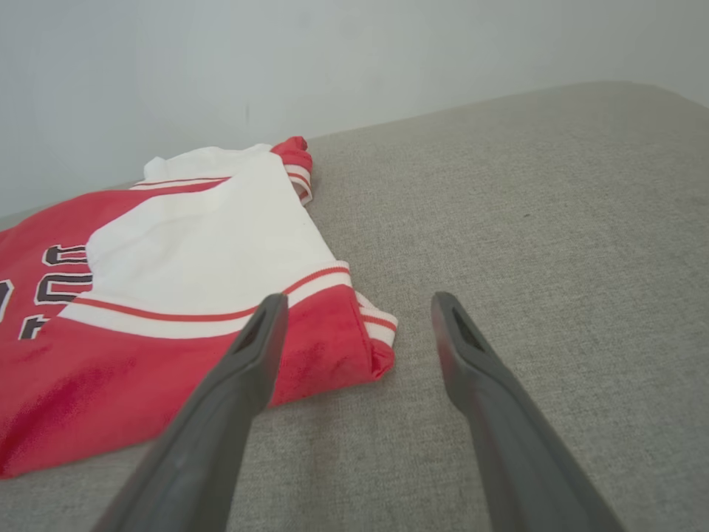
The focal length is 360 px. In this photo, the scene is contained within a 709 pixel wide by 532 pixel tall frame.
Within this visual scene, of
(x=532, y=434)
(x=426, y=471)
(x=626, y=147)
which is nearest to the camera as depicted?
(x=532, y=434)

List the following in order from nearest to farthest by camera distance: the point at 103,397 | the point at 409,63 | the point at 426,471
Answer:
the point at 426,471, the point at 103,397, the point at 409,63

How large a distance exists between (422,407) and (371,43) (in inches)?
17.15

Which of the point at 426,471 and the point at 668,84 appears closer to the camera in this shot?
the point at 426,471

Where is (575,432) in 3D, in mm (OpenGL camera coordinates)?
(74, -56, -117)

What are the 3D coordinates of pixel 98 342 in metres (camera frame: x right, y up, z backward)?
(-0.113, -0.034, -0.163)

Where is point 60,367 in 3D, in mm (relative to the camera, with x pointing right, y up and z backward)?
(-124, -43, -155)

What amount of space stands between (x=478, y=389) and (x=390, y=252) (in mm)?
121

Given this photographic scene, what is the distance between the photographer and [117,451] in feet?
0.47

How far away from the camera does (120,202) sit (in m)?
0.24

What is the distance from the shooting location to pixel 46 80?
1.468ft

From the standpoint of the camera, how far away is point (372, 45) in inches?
16.98

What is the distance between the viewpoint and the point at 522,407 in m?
0.07

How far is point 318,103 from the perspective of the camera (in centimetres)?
47.6

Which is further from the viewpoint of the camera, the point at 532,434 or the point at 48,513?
the point at 48,513

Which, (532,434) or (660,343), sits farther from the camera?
(660,343)

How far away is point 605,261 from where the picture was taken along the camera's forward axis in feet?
0.53

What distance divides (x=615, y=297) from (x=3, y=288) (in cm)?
32.6

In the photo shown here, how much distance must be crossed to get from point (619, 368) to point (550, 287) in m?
0.04

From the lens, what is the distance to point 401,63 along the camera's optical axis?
445 mm

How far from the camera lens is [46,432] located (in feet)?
0.48

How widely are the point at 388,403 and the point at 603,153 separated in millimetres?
214

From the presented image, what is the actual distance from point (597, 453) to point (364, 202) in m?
0.17
